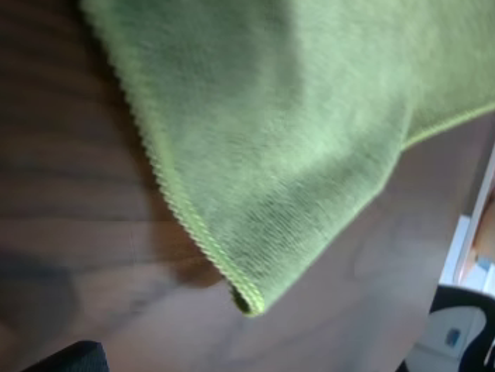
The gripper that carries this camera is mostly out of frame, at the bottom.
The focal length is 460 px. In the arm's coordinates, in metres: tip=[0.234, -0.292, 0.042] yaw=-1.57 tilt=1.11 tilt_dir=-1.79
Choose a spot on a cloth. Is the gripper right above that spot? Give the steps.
Cloth: at (301, 58)
Spot straight below the gripper: (115, 277)
Offset right in the image ≈ 0.090 m
Offset up in the image ≈ 0.029 m
Image right, in the arm's axes = (cos(yaw), sin(yaw)) = (cos(-1.57), sin(-1.57)) = (0.001, -1.000)
Image up, in the arm's axes = (-sin(yaw), cos(yaw)) = (1.000, 0.001)
Move = offset right × image right + offset up × image up = 0.090 × (0.001, -1.000) + 0.029 × (1.000, 0.001) = (0.029, -0.090) m
New position = tip + move = (0.234, -0.292) + (0.029, -0.090) = (0.263, -0.382) m
Length of the move = √(0.029² + (-0.090)²) = 0.095 m
Lined up (within 0.02 m)? 0.095 ≥ 0.02, so no
